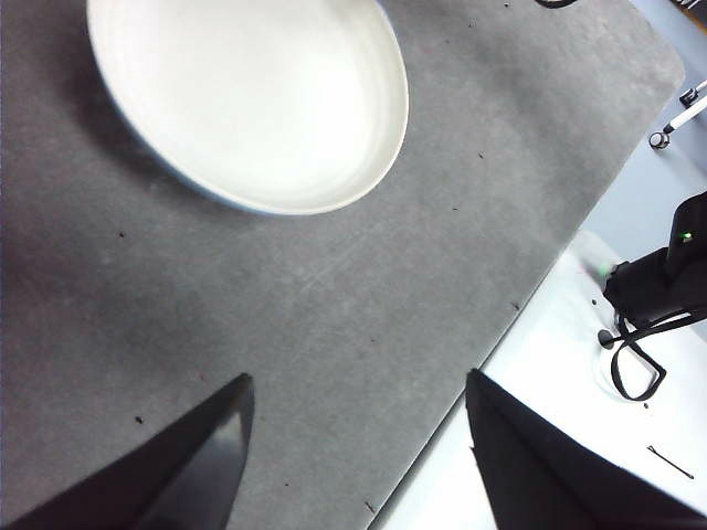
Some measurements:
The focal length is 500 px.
Seen from the wrist camera, the white plate @ (271, 102) sits off the gripper axis vertically, at 2.1 inches up.
The estimated depth of the white plate @ (271, 102) from the camera is 14.5 inches.
Seen from the wrist camera, the white plate @ (271, 102) is offset from the fingertips by 2.7 inches left.
